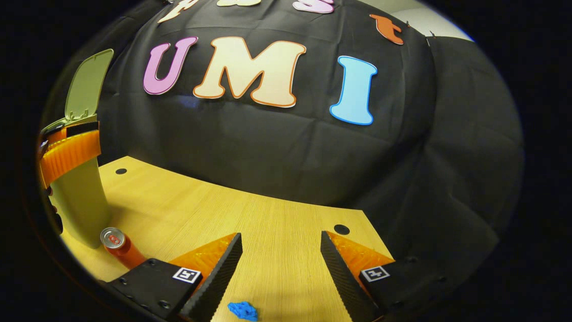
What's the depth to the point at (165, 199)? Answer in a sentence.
The z-distance from the camera to the point at (165, 199) is 36.5 cm.
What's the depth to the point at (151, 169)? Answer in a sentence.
The z-distance from the camera to the point at (151, 169) is 48.8 cm.
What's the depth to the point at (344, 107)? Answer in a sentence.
The z-distance from the camera to the point at (344, 107) is 46.3 cm.
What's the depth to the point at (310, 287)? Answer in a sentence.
The z-distance from the camera to the point at (310, 287) is 22.4 cm.
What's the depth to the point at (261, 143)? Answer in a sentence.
The z-distance from the camera to the point at (261, 143) is 48.1 cm.
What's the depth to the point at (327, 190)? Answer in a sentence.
The z-distance from the camera to the point at (327, 190) is 53.3 cm.
